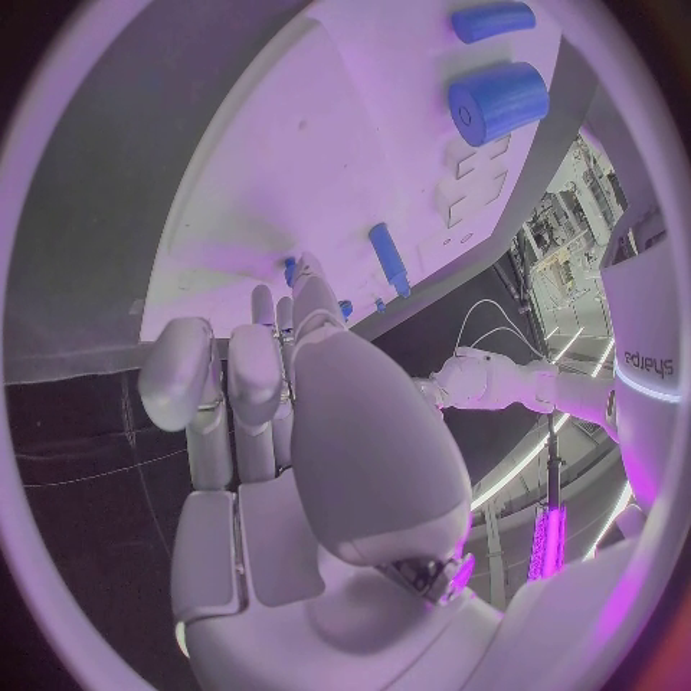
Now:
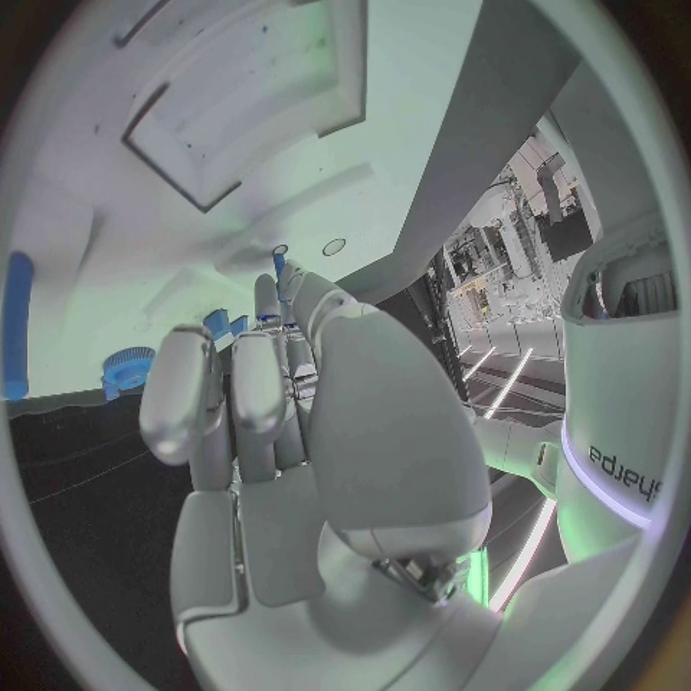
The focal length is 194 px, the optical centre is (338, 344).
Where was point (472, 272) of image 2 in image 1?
[554, 243]
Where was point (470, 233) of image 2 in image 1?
[546, 200]
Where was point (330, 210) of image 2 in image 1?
[468, 220]
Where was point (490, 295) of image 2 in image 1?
[574, 268]
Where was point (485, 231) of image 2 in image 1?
[562, 195]
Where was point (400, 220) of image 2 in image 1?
[496, 218]
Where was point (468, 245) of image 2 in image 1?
[547, 212]
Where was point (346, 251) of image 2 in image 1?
[467, 239]
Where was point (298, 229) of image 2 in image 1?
[454, 230]
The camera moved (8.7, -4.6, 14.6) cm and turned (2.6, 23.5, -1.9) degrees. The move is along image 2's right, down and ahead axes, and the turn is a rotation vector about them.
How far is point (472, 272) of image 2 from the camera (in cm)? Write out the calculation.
In image 1: (554, 243)
Lens distortion: too large to triangulate
Estimated depth: about 264.1 cm
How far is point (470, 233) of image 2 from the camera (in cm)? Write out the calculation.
In image 1: (546, 200)
Lens distortion: too large to triangulate
Estimated depth: about 249.9 cm
